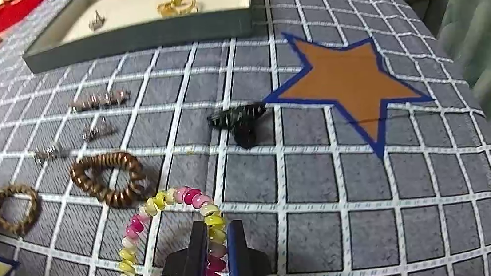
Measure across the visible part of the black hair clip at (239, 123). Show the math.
Actual size ≈ 2.9 cm
Endpoints: (235, 107), (245, 148)
Apparent size = √((245 - 235)² + (148 - 107)²) = 42 px
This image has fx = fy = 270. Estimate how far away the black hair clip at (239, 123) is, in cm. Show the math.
Distance = focal length · actual size / apparent size = 270 · 2.9 / 42 = 18.6 cm
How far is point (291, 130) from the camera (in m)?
0.192
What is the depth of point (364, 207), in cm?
15.3
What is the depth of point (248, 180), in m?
0.175
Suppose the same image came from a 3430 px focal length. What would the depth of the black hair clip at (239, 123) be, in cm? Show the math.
Distance = focal length · actual size / apparent size = 3430 · 2.9 / 42 = 236.8 cm
